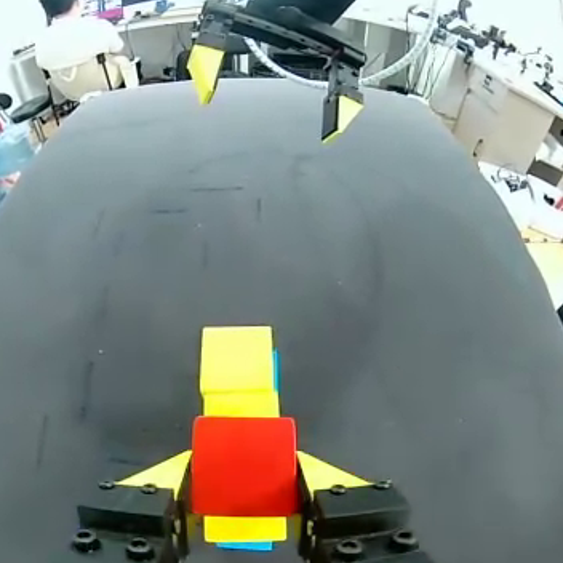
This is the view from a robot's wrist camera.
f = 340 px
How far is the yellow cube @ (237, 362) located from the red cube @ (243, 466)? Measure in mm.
around 50 millimeters
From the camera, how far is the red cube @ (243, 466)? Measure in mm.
around 102 millimeters
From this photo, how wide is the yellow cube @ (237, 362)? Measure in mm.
around 31 millimeters
